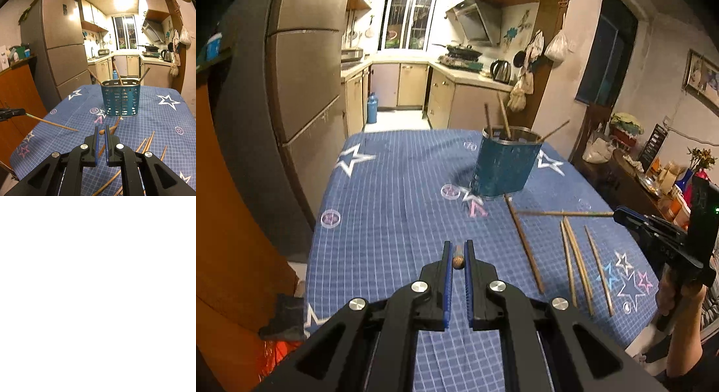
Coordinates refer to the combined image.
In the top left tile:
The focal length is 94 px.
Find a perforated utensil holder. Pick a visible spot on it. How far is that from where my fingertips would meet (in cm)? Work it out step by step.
Where the fingertips would meet: at (101, 129), depth ≈ 12.9 cm
Perforated utensil holder: at (121, 100), depth ≈ 34.4 cm
Ahead = object depth - fingertip depth = 34.4 - 12.9 = 21.5 cm
Right of the fingertips ≈ 7.5 cm
Down from the fingertips ≈ -4.8 cm
Total distance = √(ahead² + right² + down²) = √(21.5² + 7.5² + (-4.8)²) = 23.3 cm
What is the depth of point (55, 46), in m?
0.637
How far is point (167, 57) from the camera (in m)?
1.097
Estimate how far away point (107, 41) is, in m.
2.718
